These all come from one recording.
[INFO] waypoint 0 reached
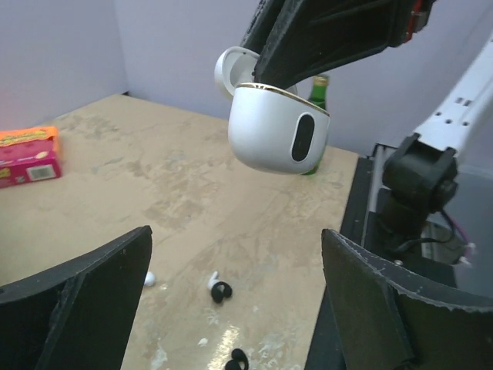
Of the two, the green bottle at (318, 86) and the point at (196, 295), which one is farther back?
The green bottle at (318, 86)
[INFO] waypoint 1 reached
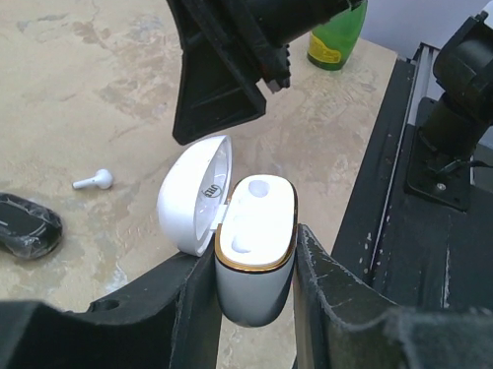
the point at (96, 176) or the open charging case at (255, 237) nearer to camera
The open charging case at (255, 237)
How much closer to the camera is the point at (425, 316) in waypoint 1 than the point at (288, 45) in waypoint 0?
9.9 cm
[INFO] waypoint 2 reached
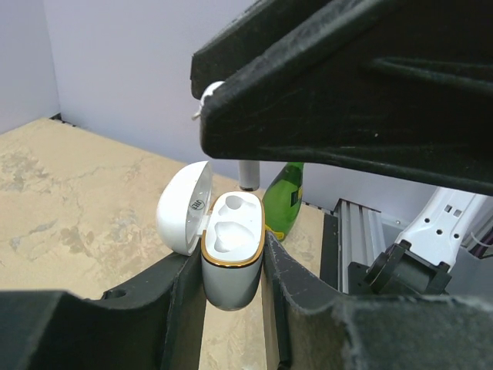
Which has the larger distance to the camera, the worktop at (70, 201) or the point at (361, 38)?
The worktop at (70, 201)
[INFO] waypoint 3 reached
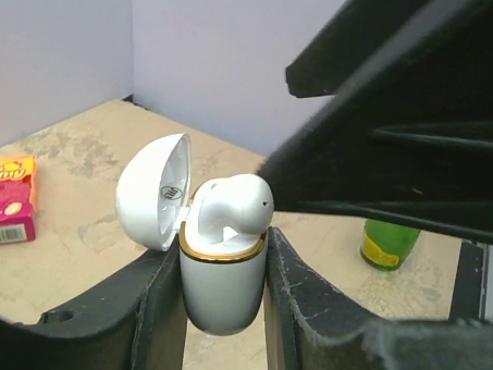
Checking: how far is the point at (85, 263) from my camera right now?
Roughly 51.4 cm
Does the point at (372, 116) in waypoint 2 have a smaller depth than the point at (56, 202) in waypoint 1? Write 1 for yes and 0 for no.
1
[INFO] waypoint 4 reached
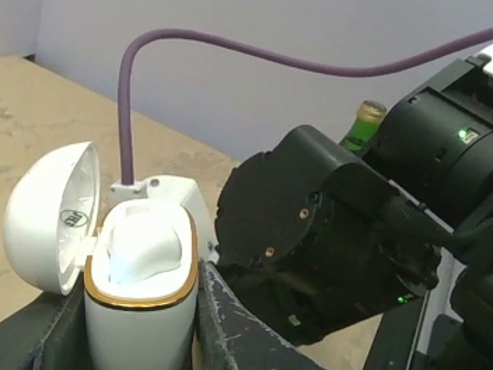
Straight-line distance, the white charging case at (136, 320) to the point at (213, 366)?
Roughly 2.3 cm
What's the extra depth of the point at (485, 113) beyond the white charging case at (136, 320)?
Roughly 18.4 cm
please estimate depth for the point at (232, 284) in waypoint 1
Roughly 10.3 cm
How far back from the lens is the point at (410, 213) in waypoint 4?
Roughly 26.3 cm
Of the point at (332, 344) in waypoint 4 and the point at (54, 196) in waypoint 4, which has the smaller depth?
The point at (54, 196) in waypoint 4
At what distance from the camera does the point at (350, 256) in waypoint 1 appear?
Roughly 33.6 cm
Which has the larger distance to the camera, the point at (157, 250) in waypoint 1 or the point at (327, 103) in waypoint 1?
The point at (327, 103) in waypoint 1
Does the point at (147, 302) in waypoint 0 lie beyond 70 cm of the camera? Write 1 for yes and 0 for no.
0
